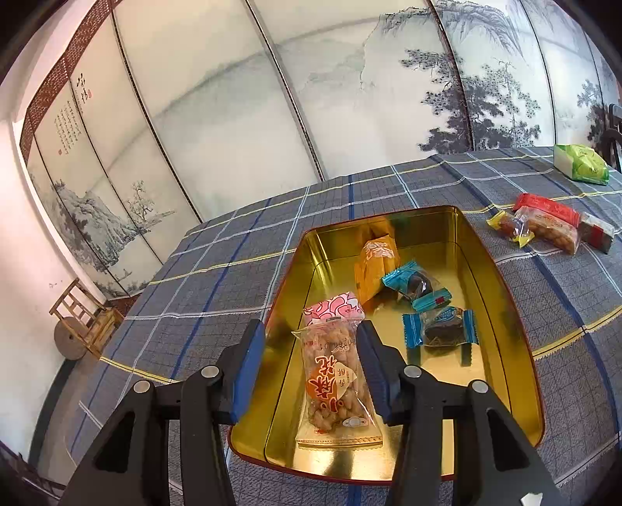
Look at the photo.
Input: Find the distance between the surface at (166,249) and the camera.
Output: It's 104.2 cm away.
Input: What's the range from the camera to the surface at (369,354)?
Output: That's 9.4 cm.
Input: Quick check: how far is the surface at (373,131) from the surface at (166,249)?
Output: Roughly 104.8 cm.
Input: Please report the distance between the lens and the surface at (373,131).
Output: Close to 59.4 cm.
Input: Can you tell how far the surface at (111,336) is from the camera?
Output: The depth is 129.3 cm.
Input: What's farther from the viewpoint: the surface at (215,276) or the surface at (381,122)?
Output: The surface at (381,122), by depth.
Input: Quick one: depth of the surface at (400,349)?
Output: It's 17.4 cm away.
